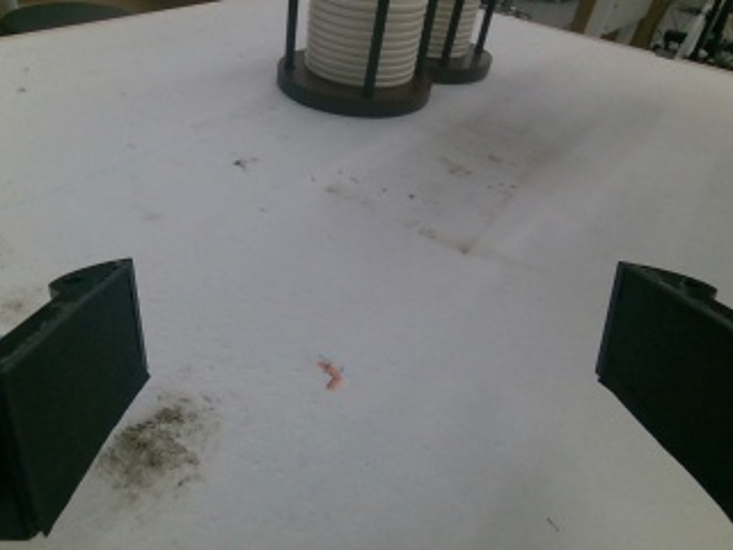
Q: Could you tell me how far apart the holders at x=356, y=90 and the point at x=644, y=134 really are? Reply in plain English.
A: That's roughly 20.8 cm.
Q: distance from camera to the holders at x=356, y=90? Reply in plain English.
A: About 31.7 cm.
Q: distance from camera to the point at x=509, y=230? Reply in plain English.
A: Close to 23.9 cm.
